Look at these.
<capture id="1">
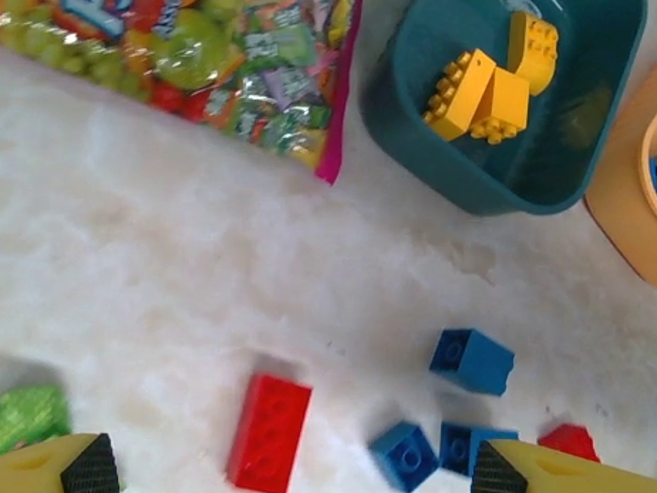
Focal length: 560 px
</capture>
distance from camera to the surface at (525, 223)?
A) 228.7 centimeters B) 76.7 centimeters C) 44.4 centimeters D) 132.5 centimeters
C
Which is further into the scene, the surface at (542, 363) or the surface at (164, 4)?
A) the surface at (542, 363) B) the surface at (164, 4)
A
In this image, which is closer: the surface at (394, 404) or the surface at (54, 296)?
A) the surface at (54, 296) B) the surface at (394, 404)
A
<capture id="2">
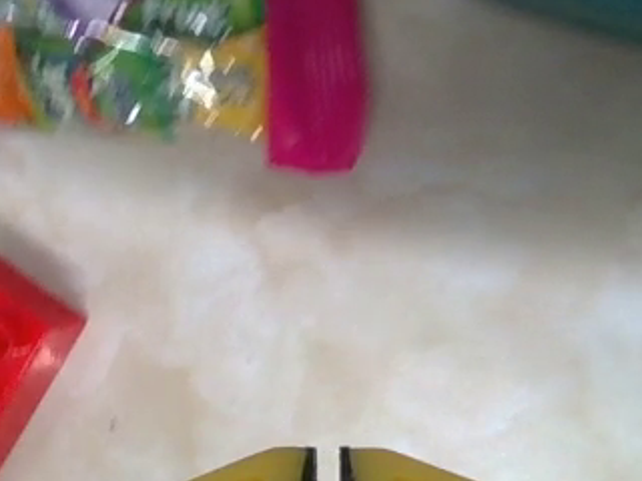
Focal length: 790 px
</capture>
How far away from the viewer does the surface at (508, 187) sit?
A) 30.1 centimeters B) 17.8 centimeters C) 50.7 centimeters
B
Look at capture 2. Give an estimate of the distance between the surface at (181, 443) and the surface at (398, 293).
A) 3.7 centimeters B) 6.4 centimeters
B
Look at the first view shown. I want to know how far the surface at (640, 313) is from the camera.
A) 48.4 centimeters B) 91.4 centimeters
A
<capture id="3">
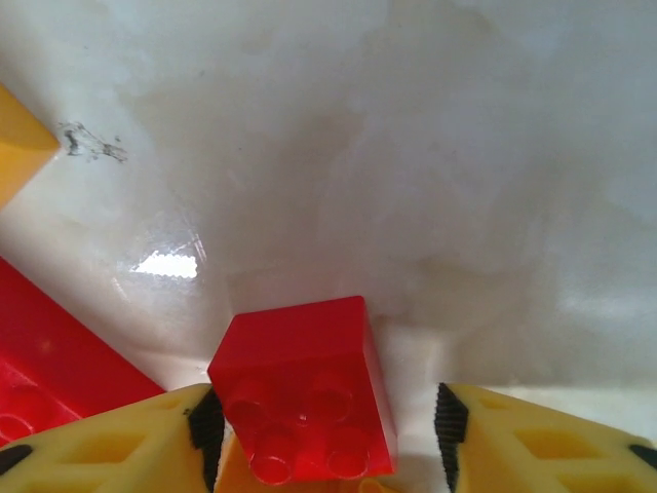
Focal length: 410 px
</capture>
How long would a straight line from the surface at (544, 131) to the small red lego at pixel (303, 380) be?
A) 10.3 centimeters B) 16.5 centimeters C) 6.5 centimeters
C
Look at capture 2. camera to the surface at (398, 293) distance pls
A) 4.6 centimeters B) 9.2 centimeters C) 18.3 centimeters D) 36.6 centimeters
C
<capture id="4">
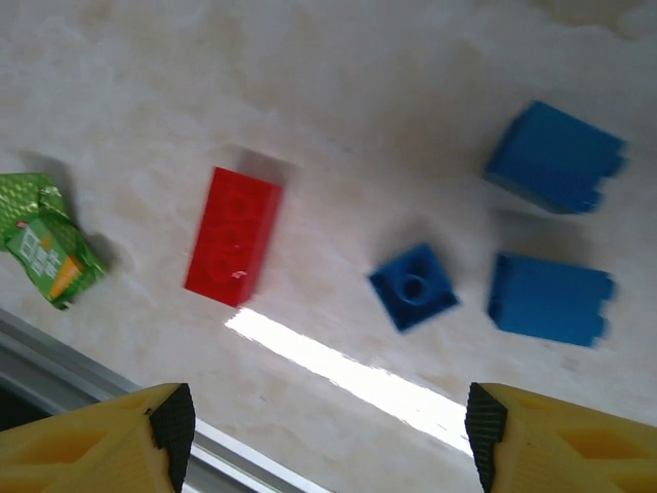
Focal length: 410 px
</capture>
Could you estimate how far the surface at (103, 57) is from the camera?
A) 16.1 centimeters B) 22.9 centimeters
B
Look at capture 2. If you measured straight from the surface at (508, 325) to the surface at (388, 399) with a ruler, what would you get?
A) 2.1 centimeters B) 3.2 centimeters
B
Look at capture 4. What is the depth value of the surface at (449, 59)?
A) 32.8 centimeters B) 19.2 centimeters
B
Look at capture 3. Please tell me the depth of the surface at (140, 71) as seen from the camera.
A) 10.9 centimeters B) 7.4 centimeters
B
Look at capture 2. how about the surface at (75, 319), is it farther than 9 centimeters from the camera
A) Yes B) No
A
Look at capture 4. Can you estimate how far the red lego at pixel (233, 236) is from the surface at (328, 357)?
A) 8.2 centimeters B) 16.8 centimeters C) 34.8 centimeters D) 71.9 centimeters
A
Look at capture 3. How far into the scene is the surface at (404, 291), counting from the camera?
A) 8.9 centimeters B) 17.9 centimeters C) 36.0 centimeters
A
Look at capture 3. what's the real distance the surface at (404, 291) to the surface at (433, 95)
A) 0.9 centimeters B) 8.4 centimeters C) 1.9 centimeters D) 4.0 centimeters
D
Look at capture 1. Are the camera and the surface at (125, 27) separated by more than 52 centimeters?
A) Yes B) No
B
